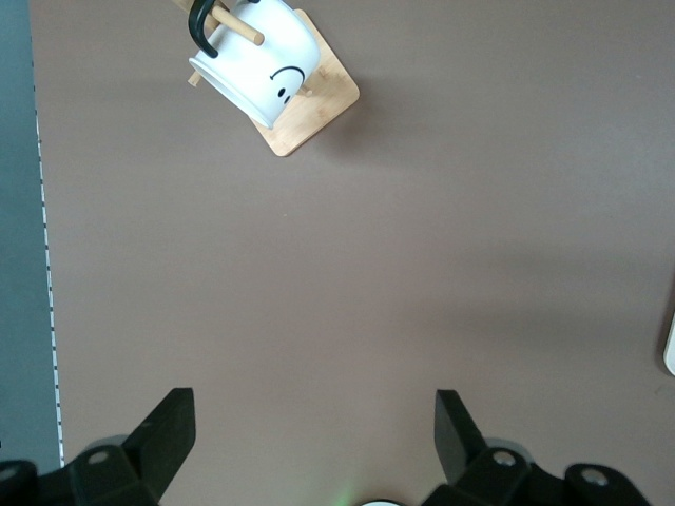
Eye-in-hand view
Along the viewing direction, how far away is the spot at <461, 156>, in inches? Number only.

23.9

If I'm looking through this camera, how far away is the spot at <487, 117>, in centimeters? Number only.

59.1

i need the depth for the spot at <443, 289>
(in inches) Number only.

25.2

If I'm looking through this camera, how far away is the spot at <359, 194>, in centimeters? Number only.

64.0

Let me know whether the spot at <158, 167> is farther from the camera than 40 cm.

yep

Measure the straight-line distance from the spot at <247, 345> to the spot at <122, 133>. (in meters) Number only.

0.422

